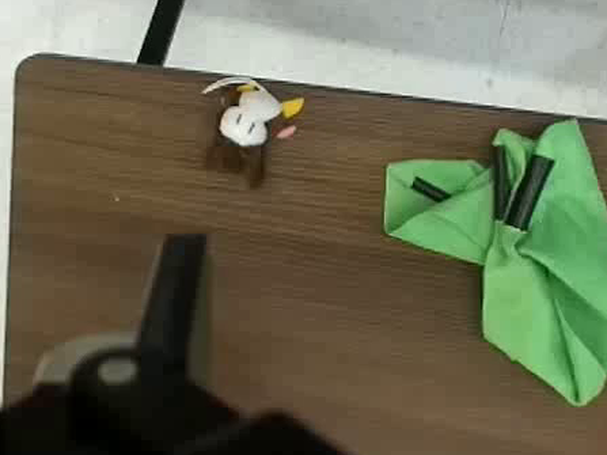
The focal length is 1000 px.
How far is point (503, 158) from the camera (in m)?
0.664
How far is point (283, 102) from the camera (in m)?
0.676
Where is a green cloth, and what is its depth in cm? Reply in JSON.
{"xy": [577, 318], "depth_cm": 66.1}
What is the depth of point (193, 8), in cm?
139.5
